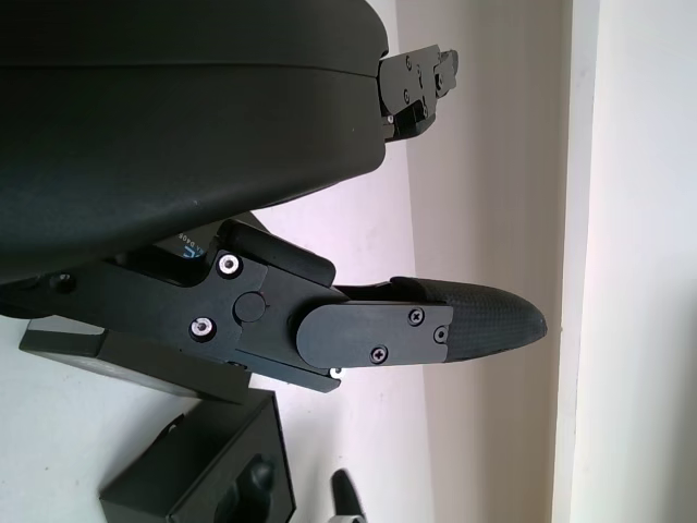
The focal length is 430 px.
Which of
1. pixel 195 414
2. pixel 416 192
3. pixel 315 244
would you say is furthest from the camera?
pixel 416 192

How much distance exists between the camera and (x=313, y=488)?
9.04 inches

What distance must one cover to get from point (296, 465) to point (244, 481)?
7.2 cm

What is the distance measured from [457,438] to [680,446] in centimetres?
18.4

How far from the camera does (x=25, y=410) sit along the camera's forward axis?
0.11 meters

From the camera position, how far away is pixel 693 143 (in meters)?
0.29

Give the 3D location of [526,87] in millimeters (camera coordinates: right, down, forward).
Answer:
(132, -126, 312)

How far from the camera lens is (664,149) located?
0.30 m

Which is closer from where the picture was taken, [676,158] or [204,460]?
[204,460]

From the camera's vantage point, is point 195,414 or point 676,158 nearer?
point 195,414

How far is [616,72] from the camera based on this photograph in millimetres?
297

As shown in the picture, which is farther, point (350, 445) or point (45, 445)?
point (350, 445)

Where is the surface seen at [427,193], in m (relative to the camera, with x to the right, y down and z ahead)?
(0.067, -0.056, 0.361)

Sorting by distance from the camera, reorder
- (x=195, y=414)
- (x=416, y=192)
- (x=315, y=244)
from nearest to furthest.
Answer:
(x=195, y=414) < (x=315, y=244) < (x=416, y=192)

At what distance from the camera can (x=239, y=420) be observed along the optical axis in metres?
0.14

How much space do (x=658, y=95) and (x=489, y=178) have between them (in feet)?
0.40

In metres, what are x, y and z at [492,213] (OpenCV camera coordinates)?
(0.119, -0.038, 0.348)

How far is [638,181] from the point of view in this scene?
1.017 ft

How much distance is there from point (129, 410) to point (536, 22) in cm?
33.5

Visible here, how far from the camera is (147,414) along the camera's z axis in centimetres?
13.7

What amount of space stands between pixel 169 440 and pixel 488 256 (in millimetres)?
291

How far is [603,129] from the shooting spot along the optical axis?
308mm

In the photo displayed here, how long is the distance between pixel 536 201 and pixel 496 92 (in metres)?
0.09
